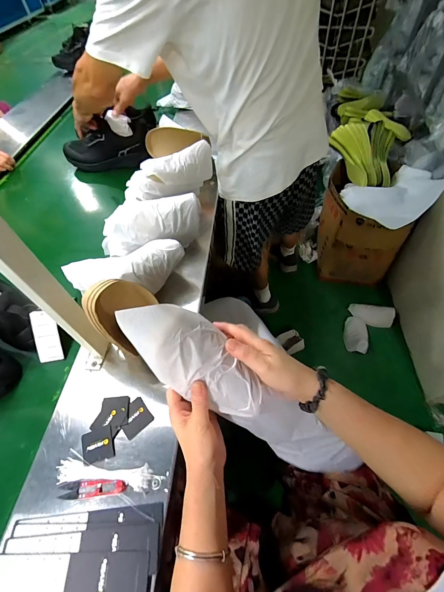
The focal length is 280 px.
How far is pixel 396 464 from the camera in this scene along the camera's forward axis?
1.094 ft

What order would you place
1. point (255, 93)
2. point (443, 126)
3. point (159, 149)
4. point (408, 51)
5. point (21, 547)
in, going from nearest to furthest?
point (21, 547) < point (255, 93) < point (159, 149) < point (443, 126) < point (408, 51)

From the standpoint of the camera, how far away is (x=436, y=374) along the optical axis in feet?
4.143

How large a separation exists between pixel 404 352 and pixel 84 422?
1.330 m

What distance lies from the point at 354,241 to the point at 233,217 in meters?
0.669

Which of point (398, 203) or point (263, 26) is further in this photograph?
point (398, 203)

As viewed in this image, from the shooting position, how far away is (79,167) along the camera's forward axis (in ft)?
3.233

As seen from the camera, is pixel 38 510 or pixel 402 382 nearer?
pixel 38 510

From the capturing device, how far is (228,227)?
936mm

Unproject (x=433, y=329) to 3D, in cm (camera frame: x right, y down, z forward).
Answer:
(91.1, 14.2, 120.6)

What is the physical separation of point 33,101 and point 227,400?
1.612m

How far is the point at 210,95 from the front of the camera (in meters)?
0.614

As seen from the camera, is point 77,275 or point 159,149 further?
point 159,149

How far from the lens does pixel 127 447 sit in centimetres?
46.5

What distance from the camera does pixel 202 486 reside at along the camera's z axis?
338mm

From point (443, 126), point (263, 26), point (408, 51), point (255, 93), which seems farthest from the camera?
point (408, 51)

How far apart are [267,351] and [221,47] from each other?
0.559 m

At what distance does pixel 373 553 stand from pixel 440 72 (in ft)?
5.774

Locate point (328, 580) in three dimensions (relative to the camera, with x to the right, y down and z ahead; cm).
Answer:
(10.6, 28.6, 28.1)

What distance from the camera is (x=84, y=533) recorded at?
398 millimetres

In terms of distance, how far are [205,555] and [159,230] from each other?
56.7 centimetres

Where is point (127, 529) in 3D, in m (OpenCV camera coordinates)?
(-0.134, 0.331, 0.397)

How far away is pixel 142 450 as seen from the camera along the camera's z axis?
0.460 metres
